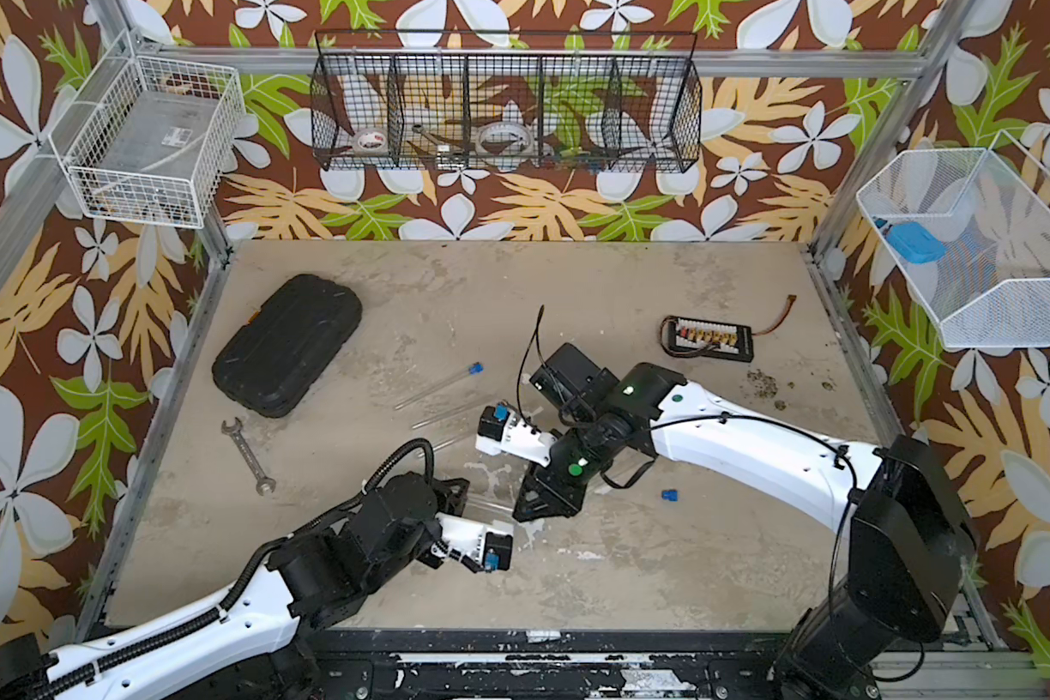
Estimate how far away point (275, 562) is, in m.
0.580
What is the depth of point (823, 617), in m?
0.582
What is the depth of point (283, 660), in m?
0.652
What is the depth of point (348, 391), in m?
1.033
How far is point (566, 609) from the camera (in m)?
0.823
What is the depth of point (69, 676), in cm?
44.4
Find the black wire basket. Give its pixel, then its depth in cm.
(569, 102), 99.8 cm
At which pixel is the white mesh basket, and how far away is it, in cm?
(956, 223), 89.9 cm
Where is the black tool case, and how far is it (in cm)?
(288, 345), 100.5 cm
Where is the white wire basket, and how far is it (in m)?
(152, 141), 0.873 m
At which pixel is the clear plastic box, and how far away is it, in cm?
(164, 134), 87.5 cm
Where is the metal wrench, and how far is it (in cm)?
(265, 485), 92.4 cm
